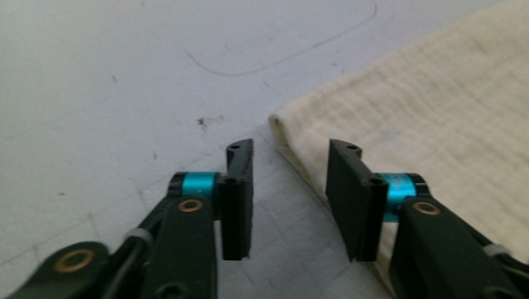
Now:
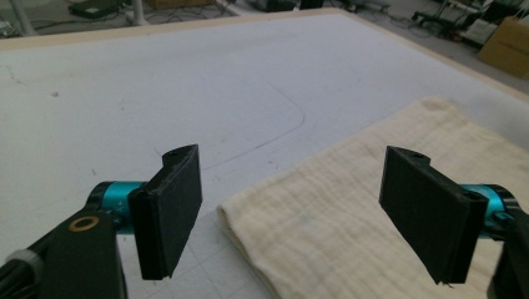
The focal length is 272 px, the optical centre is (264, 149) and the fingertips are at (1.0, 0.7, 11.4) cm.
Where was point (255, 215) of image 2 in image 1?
[320, 130]
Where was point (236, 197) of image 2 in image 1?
[295, 104]
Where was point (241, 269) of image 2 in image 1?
[303, 196]
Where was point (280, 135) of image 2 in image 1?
[346, 29]
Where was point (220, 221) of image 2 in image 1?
[273, 135]
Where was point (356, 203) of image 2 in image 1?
[459, 115]
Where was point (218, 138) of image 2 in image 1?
[264, 36]
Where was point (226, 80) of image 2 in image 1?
out of view
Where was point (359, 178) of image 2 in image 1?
[463, 82]
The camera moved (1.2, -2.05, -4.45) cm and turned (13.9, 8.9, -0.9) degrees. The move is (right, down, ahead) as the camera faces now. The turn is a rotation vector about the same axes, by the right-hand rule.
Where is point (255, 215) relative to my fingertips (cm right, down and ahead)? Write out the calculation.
Match in image 1: (320, 130)
Lens distortion: small
Without the rotation = (320, 130) rotated by (-13.9, -8.9, 0.9) degrees = (277, 197)
Shift in x = 277 - 255 = 22 px
Pixels from centre = 277 - 264 = 13 px
Depth = (focal length · move right - pixels from centre · move ahead) / shift = (272 · 1.2 - 13 · (-4.45)) / 22 = (326.4 - (-57.85)) / 22 = 384.25 / 22 = 17.5 cm
Right of the camera = (x - centre x) · depth / focal length = (255 - 264) · 17.5 / 272 = -0.6 cm
Down from the camera = (y - centre y) · depth / focal length = (215 - 149) · 17.5 / 272 = 4.2 cm
Offset = (right, down, depth) - fingertips = (-0.6, 4.2, 17.5) - (1.0, 0.7, 11.4) = (-1.6, 3.5, 6.1) cm
Between the fingers? no
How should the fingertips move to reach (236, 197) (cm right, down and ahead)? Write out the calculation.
Match in image 1: (295, 104)
Lens distortion: small
Without the rotation = (295, 104) rotated by (-13.9, -8.9, 0.9) degrees = (252, 171)
Shift in y = 171 - 197 = -26 px
Pixels from centre = 171 - 149 = 22 px
Depth = (focal length · move down - pixels from centre · move ahead) / shift = (272 · (-2.05) - 22 · (-4.45)) / (-26) = (-557.6 - (-97.9)) / (-26) = -459.7 / (-26) = 17.7 cm
Right of the camera = (x - centre x) · depth / focal length = (236 - 264) · 17.7 / 272 = -1.8 cm
Down from the camera = (y - centre y) · depth / focal length = (197 - 149) · 17.7 / 272 = 3.1 cm
Offset = (right, down, depth) - fingertips = (-1.8, 3.1, 17.7) - (1.0, 0.7, 11.4) = (-2.8, 2.4, 6.3) cm
Between the fingers? no
